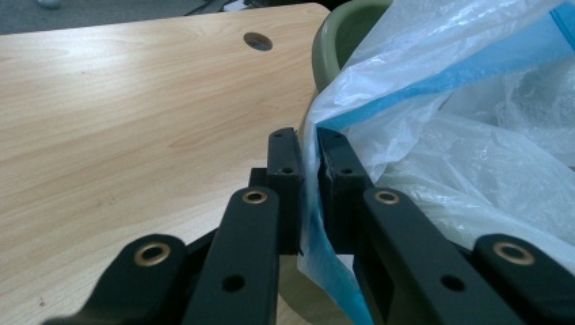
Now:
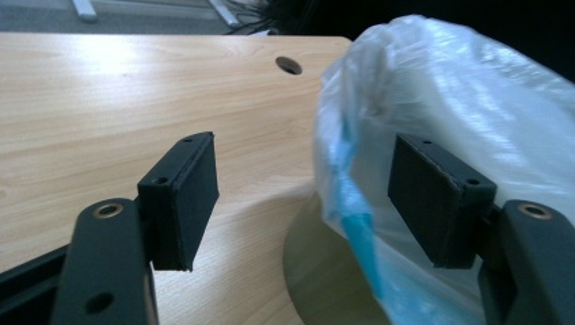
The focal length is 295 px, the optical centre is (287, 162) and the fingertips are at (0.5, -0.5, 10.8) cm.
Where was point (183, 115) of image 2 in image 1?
[149, 109]
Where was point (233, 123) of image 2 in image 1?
[203, 111]
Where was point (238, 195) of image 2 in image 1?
[211, 184]
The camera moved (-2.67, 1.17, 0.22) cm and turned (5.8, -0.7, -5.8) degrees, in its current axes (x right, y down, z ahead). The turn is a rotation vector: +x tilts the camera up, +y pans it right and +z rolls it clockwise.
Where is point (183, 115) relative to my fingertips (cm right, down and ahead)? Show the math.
Match in image 1: (149, 109)
Lens distortion: small
Without the rotation = (149, 109) rotated by (-5.8, 0.7, 5.8) degrees = (160, 126)
Shift in x = 160 - 183 = -23 px
Pixels from centre = 160 - 287 = -127 px
Depth = (focal length · move right - pixels from centre · move ahead) / shift = (295 · (-2.67) - (-127) · 0.22) / (-23) = (-787.65 - (-27.94)) / (-23) = -759.71 / (-23) = 33.0 cm
Right of the camera = (x - centre x) · depth / focal length = (183 - 287) · 33.0 / 295 = -11.6 cm
Down from the camera = (y - centre y) · depth / focal length = (115 - 162) · 33.0 / 295 = -5.3 cm
Offset = (right, down, depth) - fingertips = (-11.6, -5.3, 33.0) - (0.5, -0.5, 10.8) = (-12.1, -4.8, 22.2) cm
Would closing now pinch that exact spot? no
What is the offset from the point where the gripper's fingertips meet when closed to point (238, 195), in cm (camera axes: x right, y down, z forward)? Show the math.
Match in image 1: (211, 184)
Lens distortion: small
Without the rotation = (211, 184) rotated by (-5.8, 0.7, 5.8) degrees = (211, 206)
Shift in x = 211 - 238 = -27 px
Pixels from centre = 211 - 287 = -76 px
Depth = (focal length · move right - pixels from centre · move ahead) / shift = (295 · (-2.67) - (-76) · 0.22) / (-27) = (-787.65 - (-16.72)) / (-27) = -770.93 / (-27) = 28.6 cm
Right of the camera = (x - centre x) · depth / focal length = (238 - 287) · 28.6 / 295 = -4.8 cm
Down from the camera = (y - centre y) · depth / focal length = (195 - 162) · 28.6 / 295 = 3.2 cm
Offset = (right, down, depth) - fingertips = (-4.8, 3.2, 28.6) - (0.5, -0.5, 10.8) = (-5.3, 3.7, 17.8) cm
Would closing now pinch that exact spot? no
